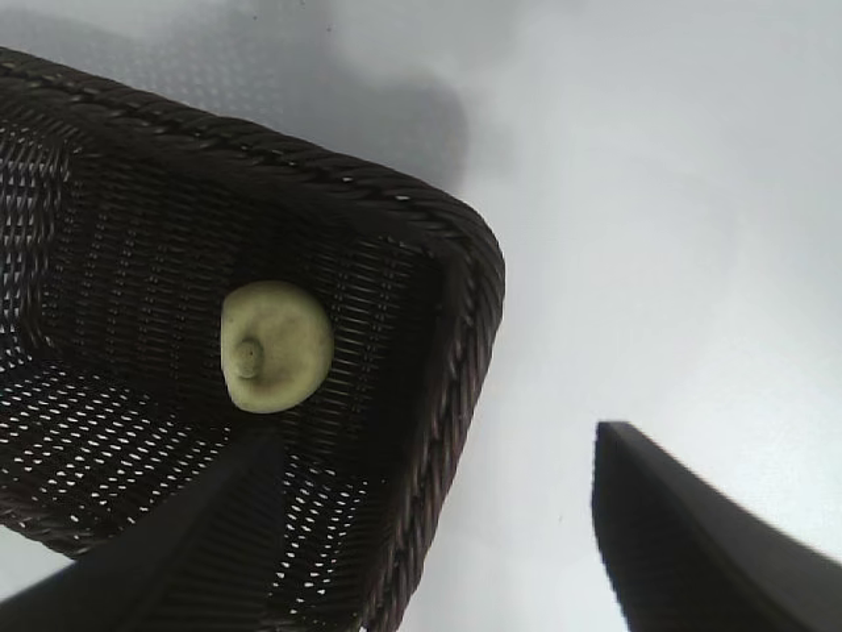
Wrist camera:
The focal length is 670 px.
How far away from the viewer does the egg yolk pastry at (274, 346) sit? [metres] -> About 0.313 metres
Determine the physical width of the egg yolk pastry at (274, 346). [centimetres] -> About 5.2 centimetres
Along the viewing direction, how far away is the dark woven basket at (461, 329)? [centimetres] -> About 21.8 centimetres
